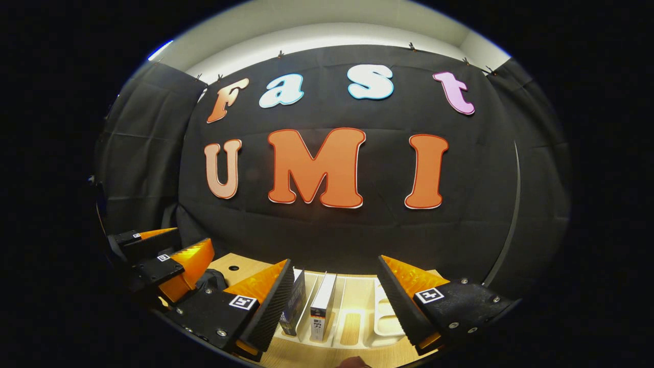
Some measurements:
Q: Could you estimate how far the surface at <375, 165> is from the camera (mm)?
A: 531 millimetres
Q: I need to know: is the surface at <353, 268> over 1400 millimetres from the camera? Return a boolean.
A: False
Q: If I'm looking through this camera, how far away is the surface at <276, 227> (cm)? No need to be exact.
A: 65 centimetres
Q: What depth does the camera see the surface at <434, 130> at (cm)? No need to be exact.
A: 48 centimetres
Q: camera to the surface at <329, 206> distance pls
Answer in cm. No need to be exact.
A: 58 centimetres
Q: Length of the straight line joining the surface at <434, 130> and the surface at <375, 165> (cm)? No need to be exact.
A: 29 centimetres
